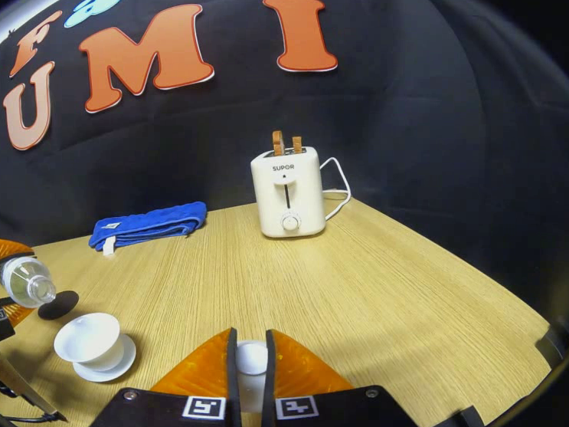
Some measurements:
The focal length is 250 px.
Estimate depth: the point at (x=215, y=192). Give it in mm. 651 millimeters
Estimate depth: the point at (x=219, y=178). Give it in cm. 63.4 centimeters
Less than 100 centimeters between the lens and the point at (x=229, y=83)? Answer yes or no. Yes
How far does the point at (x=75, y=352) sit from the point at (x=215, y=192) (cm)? 56.8 centimeters
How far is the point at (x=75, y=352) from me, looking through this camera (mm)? 123 millimeters
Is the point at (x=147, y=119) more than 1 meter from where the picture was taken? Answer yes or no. No
